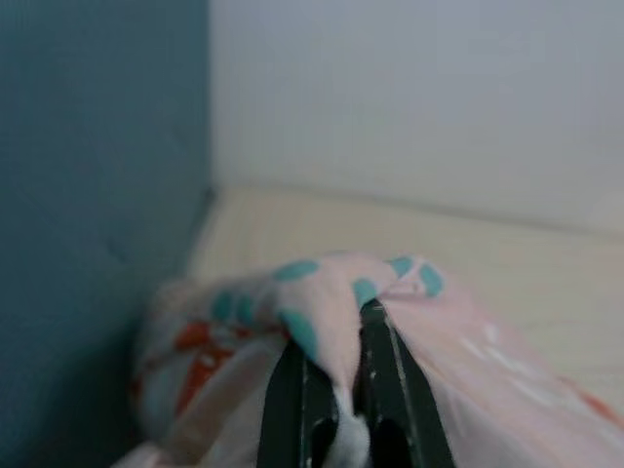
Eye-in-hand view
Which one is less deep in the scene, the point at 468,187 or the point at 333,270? the point at 333,270
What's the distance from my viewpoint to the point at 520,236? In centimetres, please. 89.4 cm
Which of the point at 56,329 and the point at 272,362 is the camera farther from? the point at 56,329
